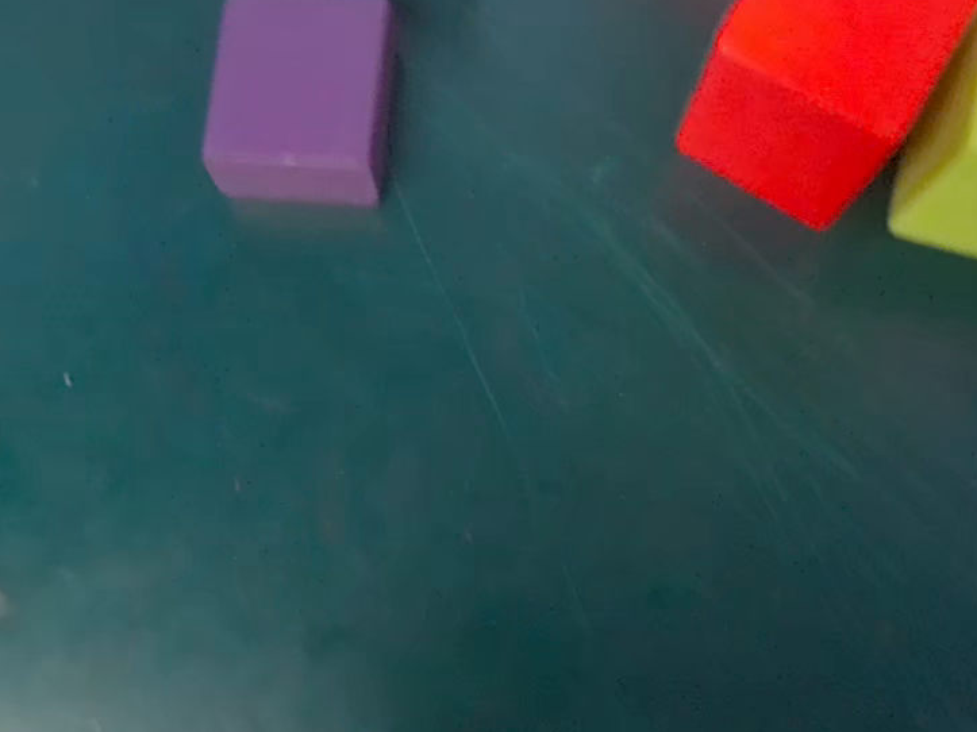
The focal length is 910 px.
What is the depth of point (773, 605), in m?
0.147
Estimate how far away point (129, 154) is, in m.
0.173
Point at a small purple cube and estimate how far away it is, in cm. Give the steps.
Location: (302, 42)
Edge pixels: (211, 89), (387, 101)
Size in pixels = sqrt((387 - 211)**2 + (101 - 89)**2) = 176 px
True size ~ 3.1 cm
Depth = focal length * true size / size in pixels = 910 * 3.1 / 176 = 16.0 cm
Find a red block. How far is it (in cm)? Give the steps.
Location: (852, 14)
Edge pixels: (736, 4), (922, 109)
Size in pixels = sqrt((922 - 736)**2 + (109 - 4)**2) = 214 px
True size ~ 3.0 cm
Depth = focal length * true size / size in pixels = 910 * 3.0 / 214 = 12.8 cm
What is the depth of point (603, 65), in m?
0.168
